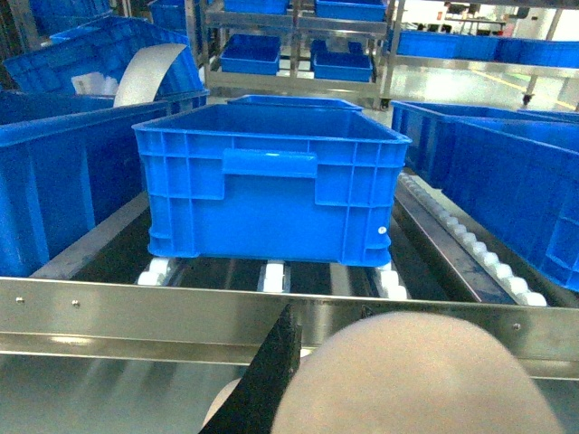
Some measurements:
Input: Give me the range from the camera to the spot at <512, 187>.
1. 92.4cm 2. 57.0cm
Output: 2
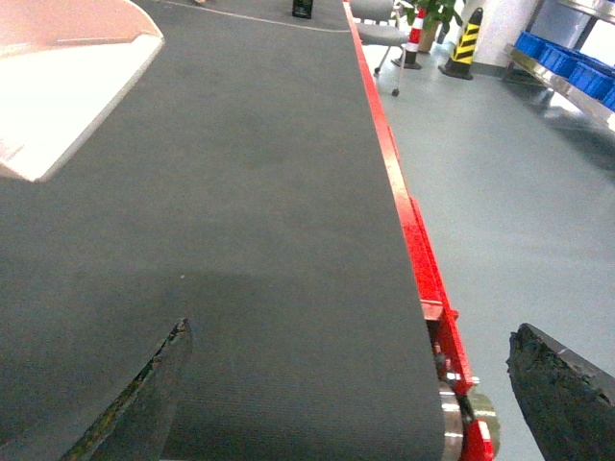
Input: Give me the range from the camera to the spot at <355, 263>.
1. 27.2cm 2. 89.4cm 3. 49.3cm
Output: 3
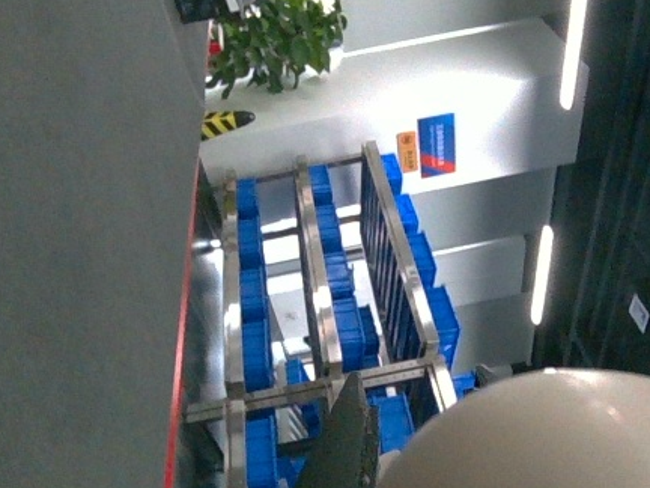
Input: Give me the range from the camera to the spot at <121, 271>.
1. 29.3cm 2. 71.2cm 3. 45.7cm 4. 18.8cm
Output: 2
